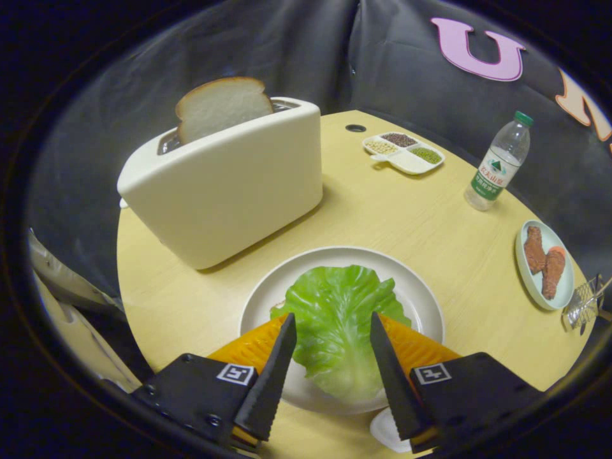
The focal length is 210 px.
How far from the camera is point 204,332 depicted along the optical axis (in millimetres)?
204

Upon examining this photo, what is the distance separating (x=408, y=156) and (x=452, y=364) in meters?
0.413

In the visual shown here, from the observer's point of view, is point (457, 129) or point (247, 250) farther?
point (457, 129)

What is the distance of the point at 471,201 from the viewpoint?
28.7 cm

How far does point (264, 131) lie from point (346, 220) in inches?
7.20

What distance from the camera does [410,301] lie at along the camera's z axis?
19.2 centimetres

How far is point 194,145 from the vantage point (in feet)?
0.466

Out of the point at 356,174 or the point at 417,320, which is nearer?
the point at 417,320

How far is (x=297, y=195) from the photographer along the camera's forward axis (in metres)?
0.250

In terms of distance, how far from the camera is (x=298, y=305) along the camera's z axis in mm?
158

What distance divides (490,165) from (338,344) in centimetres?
35.0

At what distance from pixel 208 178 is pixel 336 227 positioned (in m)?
0.184

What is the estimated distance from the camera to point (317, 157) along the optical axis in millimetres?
226

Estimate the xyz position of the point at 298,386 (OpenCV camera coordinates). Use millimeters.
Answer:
(-17, 176, 151)

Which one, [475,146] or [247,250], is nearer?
[247,250]

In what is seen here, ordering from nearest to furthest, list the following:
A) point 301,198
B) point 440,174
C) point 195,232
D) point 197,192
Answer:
point 197,192
point 195,232
point 301,198
point 440,174

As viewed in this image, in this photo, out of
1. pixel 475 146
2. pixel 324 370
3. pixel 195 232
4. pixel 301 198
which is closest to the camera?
pixel 324 370

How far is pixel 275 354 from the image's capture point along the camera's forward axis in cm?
8.6

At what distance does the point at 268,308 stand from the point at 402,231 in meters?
0.212

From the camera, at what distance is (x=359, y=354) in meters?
0.120

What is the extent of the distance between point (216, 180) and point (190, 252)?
102mm

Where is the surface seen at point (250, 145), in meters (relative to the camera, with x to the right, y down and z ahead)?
(-0.050, -0.082, 0.163)

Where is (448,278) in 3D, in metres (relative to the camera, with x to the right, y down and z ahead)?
(0.185, 0.075, 0.221)
